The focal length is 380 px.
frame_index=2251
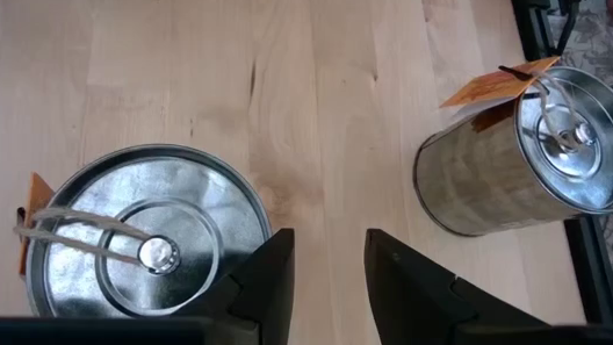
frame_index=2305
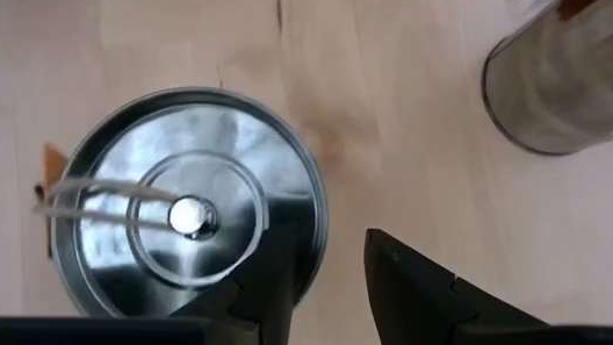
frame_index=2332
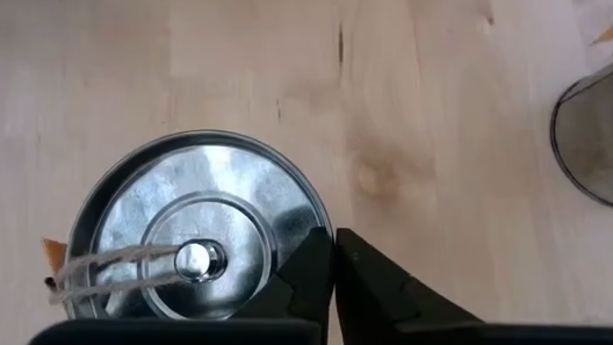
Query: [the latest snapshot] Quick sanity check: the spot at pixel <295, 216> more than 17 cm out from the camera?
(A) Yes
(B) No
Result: (B)
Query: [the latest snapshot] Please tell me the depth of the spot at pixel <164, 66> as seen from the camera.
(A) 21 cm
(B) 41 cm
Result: (A)
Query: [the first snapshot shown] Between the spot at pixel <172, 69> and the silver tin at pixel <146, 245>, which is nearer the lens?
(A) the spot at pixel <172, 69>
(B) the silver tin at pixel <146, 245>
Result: (B)
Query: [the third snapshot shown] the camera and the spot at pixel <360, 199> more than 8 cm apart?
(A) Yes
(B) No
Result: (A)
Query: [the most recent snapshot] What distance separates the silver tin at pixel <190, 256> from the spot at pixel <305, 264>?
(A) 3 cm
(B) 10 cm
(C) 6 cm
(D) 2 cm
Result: (C)
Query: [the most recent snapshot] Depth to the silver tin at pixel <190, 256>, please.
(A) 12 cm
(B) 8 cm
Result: (A)
